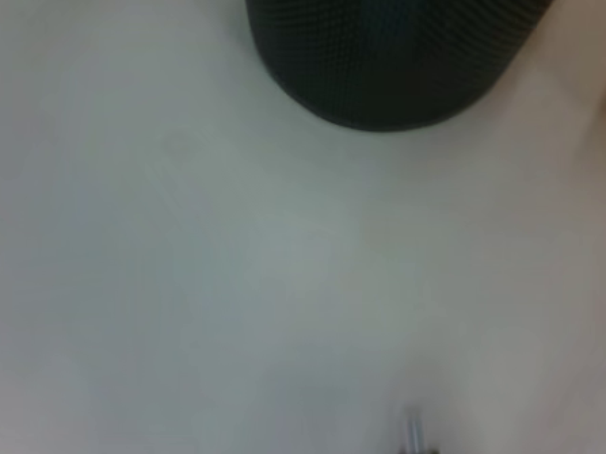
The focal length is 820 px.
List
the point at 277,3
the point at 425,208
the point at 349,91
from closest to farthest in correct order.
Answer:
the point at 277,3 < the point at 349,91 < the point at 425,208

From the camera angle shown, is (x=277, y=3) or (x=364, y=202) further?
(x=364, y=202)

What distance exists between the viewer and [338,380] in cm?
21.9

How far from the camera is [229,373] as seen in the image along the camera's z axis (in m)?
0.219

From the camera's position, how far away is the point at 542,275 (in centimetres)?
22.3

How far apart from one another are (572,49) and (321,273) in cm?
9.4

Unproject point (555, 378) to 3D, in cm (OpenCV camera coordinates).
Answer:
(6.6, 4.0, 21.8)

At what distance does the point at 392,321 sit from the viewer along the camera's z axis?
22.1 centimetres

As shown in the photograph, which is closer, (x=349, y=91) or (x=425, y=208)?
(x=349, y=91)

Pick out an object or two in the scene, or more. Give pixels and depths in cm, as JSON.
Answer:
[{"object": "pen holder", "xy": [411, 23], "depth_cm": 16.2}]

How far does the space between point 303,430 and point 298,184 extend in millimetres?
66

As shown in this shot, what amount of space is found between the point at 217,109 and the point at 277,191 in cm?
2.9

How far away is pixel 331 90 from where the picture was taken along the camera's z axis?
0.674 feet

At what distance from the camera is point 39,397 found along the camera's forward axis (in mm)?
218

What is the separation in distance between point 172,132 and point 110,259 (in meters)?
0.040

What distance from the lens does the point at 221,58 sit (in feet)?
0.766

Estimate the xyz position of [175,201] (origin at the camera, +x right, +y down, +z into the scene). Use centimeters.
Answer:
(-3.5, -0.7, 22.7)

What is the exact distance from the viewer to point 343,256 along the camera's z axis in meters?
0.224
